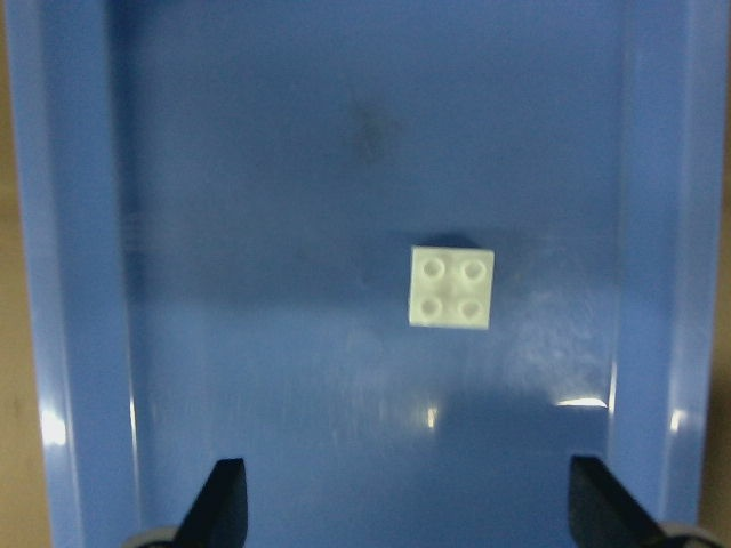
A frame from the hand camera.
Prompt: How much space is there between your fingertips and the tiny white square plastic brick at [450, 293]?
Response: 8.9 centimeters

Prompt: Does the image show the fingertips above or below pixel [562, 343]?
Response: below

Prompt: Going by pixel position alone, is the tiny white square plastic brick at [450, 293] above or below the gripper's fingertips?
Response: above

